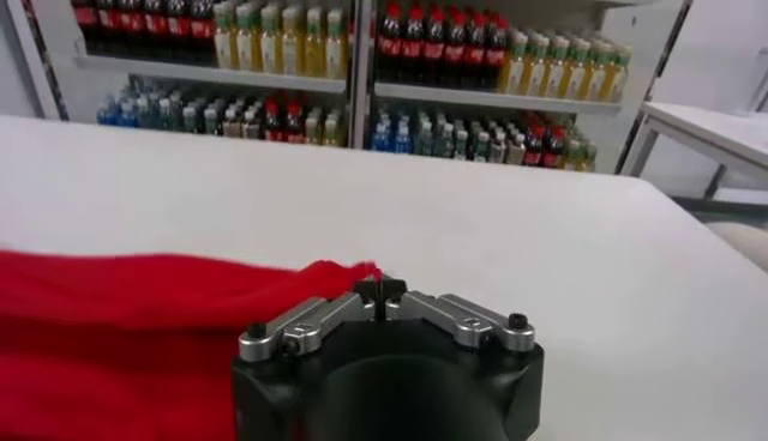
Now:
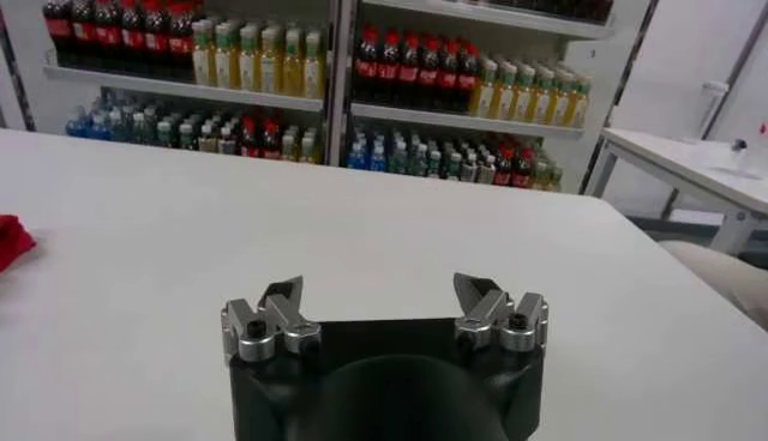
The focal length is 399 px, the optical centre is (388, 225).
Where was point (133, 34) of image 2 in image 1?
[156, 19]
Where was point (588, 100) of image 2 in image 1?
[627, 72]
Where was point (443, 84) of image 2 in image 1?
[470, 60]
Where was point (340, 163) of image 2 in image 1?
[364, 145]
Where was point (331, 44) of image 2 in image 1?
[353, 22]
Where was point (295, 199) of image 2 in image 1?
[314, 184]
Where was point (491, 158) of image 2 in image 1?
[520, 137]
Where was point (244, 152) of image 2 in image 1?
[267, 136]
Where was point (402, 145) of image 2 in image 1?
[428, 125]
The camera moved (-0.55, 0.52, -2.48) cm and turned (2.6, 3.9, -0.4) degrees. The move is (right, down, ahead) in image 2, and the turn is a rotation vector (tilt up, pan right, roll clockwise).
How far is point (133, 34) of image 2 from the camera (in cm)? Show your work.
In image 1: (156, 19)
Lens distortion: small
With the camera's turn undone = (156, 19) rotated by (-2.6, -3.9, 0.4) degrees = (125, 32)
Parallax in x = 125 - 133 = -8 px, too small to triangulate
Depth by eye ≈ 125.6 cm
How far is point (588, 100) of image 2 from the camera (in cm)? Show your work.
In image 1: (627, 72)
Lens distortion: small
With the camera's turn undone = (627, 72) rotated by (-2.6, -3.9, 0.4) degrees = (589, 99)
Parallax in x = 589 - 588 = 1 px, too small to triangulate
Depth by eye ≈ 147.7 cm
